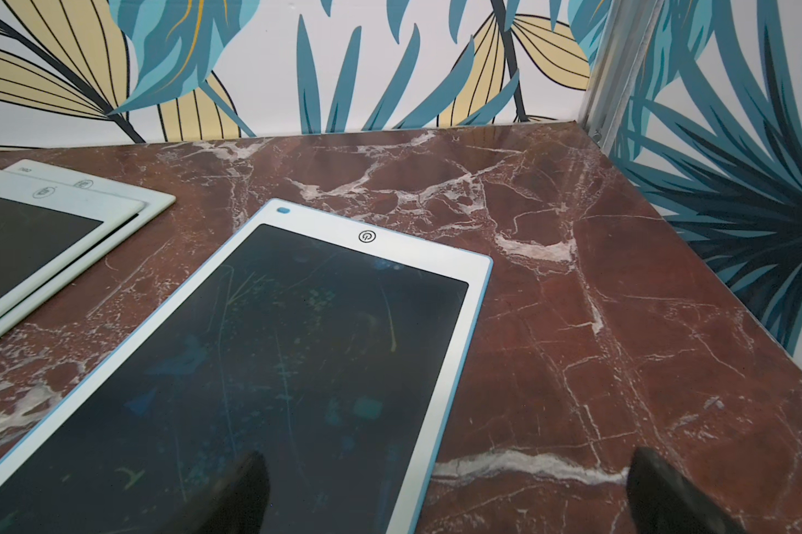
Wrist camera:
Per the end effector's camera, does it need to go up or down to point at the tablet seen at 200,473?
down
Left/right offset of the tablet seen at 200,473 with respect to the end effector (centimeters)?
left: 11.5
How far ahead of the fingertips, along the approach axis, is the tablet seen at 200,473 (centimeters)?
4.8
